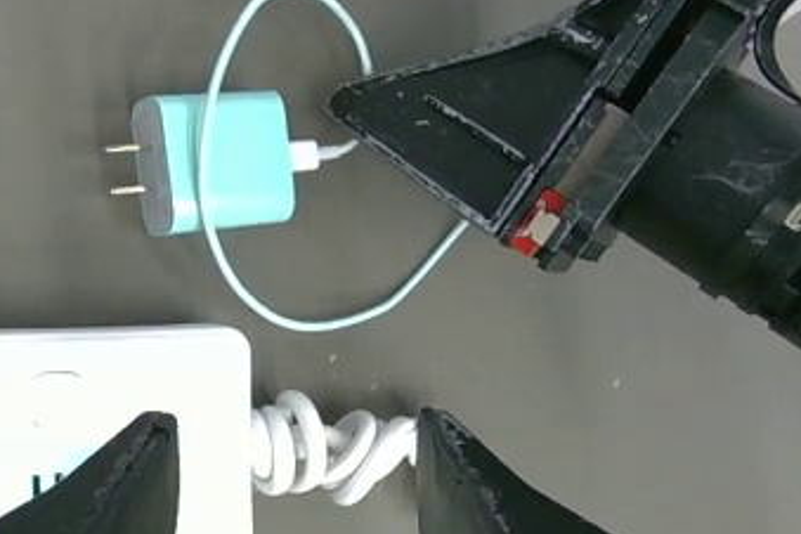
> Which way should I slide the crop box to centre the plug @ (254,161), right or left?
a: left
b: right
a
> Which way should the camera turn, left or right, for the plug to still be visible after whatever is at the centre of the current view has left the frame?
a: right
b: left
b
